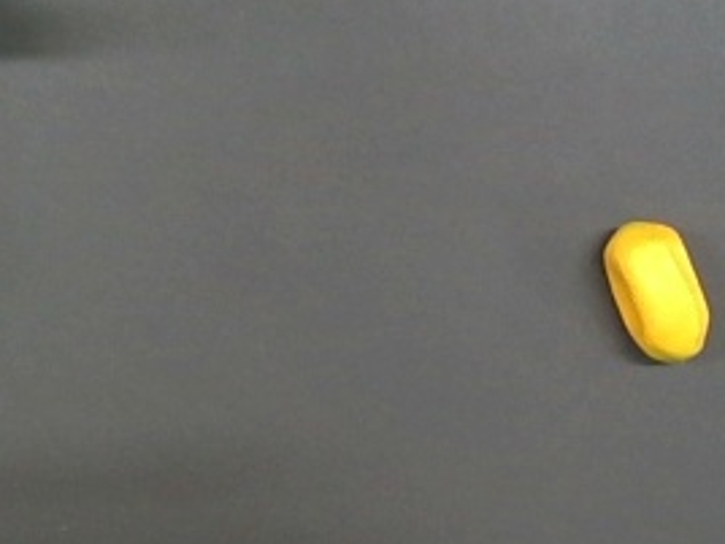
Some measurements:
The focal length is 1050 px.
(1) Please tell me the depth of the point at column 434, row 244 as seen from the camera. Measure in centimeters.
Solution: Approximately 60.1cm.
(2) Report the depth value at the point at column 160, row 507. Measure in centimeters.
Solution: Approximately 63.3cm.
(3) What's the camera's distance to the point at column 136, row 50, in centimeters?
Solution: Approximately 59.7cm.
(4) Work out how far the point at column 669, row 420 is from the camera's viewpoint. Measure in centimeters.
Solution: Approximately 60.7cm.
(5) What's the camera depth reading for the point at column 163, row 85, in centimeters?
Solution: Approximately 59.9cm.
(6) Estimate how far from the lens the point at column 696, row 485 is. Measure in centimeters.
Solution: Approximately 61.1cm.
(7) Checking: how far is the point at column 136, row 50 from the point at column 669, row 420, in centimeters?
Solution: Approximately 37.5cm.
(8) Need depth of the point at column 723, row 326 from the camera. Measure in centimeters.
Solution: Approximately 59.7cm.
